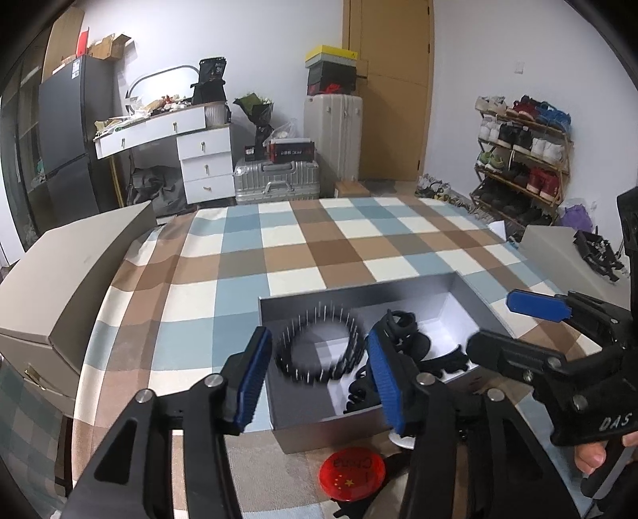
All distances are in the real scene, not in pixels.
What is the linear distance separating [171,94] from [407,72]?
196.2 centimetres

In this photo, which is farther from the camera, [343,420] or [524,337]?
[524,337]

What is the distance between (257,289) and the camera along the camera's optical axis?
0.909 feet

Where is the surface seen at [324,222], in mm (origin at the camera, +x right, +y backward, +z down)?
(9, -420, -86)

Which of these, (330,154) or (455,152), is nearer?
(330,154)

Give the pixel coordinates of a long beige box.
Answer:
(80,272)

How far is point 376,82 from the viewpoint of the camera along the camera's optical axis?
157.8 cm

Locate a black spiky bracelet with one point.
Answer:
(311, 377)

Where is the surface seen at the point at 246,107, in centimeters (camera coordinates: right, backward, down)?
(-49.7, -133.8, -112.1)

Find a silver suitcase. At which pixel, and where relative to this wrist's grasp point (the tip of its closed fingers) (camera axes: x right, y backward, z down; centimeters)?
[276,179], offset (-23.0, -111.8, -53.7)

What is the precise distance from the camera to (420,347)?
0.611ft

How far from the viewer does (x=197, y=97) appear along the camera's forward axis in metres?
1.073

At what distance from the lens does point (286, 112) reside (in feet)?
5.132

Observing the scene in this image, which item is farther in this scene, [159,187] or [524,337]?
[159,187]

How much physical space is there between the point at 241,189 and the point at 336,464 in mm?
1326

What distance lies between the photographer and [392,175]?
7.035 feet

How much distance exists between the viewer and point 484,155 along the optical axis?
47.85 inches

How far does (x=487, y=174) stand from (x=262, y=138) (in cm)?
157.3

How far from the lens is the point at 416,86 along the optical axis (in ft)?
5.372

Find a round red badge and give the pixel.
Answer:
(353, 472)

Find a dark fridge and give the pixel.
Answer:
(71, 135)

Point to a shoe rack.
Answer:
(518,159)

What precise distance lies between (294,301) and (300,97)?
6.258ft
